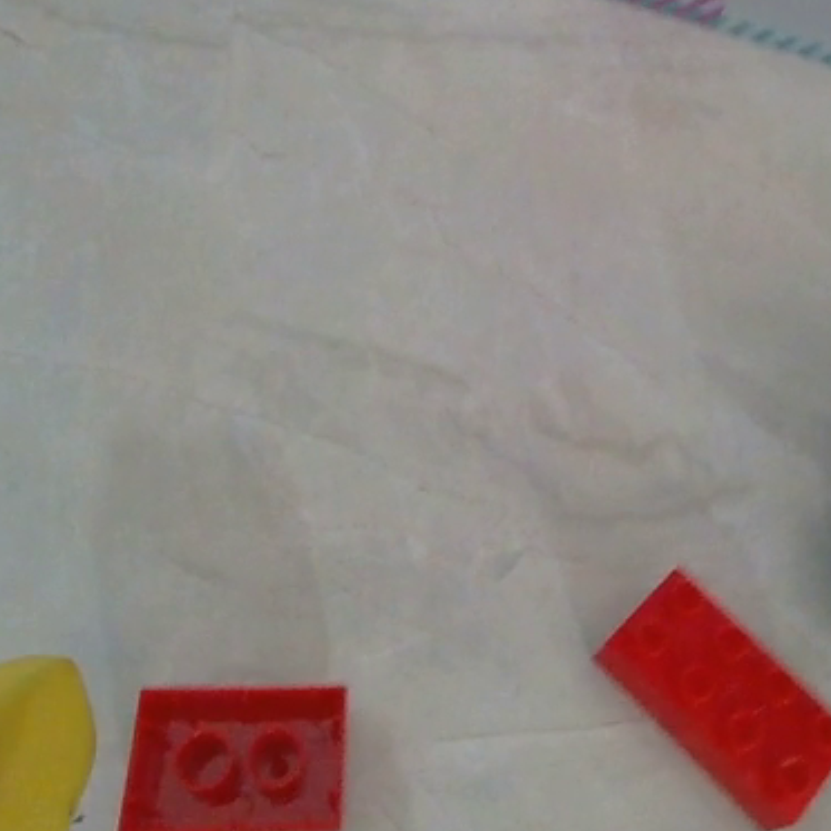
If I tell the robot to shift its gripper leftward in the camera frame, will that help it reach the smaller red brick at (233, 765)? -> Yes.
Turned upside down, would this picture show the longer red brick at (724, 695) on the gripper's right? -> No.
Imagine a barrier running down the left edge of the frame. Which would be nearer to it sideways, the smaller red brick at (233, 765) or the longer red brick at (724, 695)? -> The smaller red brick.
